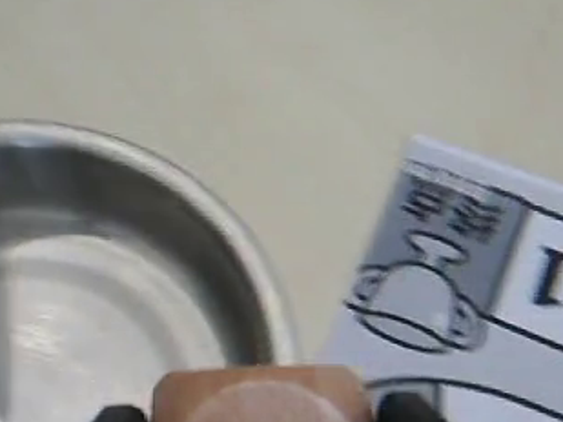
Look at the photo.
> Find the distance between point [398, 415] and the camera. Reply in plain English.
It's roughly 11 cm from the lens.
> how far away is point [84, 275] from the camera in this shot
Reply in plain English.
The depth is 30 cm.
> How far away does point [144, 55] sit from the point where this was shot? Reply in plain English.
34 cm, roughly.
